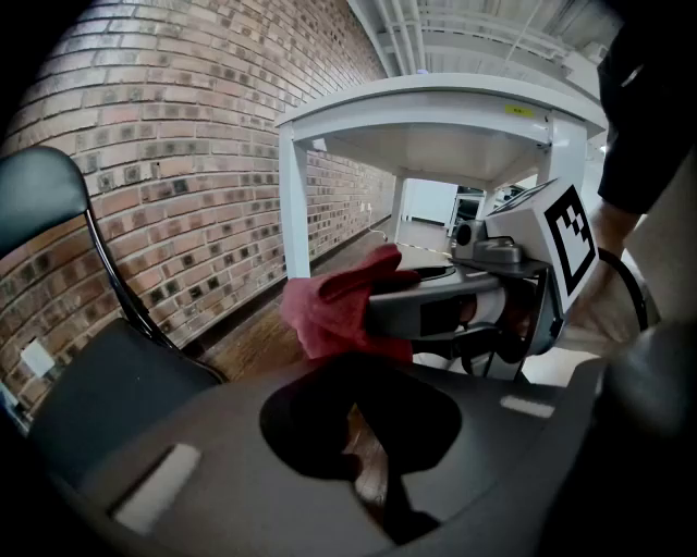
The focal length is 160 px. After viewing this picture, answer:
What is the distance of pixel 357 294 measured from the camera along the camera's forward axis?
0.098m

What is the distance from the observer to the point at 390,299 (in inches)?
3.59

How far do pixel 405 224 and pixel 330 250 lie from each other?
2213 mm

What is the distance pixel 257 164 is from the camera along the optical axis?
1.823ft

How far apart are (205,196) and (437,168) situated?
875 millimetres

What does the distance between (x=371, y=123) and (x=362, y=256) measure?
1323mm

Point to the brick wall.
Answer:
(164, 163)

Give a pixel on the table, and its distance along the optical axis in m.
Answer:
(295, 207), 0.373 m

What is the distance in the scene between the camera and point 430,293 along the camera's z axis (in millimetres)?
86

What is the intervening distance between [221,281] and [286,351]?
0.384 metres

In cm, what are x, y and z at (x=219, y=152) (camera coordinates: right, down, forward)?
(-45.6, -42.1, 39.8)

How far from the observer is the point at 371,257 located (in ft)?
0.335

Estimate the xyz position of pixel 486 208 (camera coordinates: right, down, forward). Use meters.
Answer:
(0.656, -0.325, 0.644)

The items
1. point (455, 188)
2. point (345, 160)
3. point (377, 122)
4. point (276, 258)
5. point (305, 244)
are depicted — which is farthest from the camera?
point (455, 188)

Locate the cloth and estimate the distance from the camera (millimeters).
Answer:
(332, 311), 100 millimeters

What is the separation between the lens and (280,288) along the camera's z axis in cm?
90.2

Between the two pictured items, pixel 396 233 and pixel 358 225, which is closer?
pixel 396 233

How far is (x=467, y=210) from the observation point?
2.454 meters

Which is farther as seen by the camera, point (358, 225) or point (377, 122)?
point (358, 225)

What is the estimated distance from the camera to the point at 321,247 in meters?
1.226
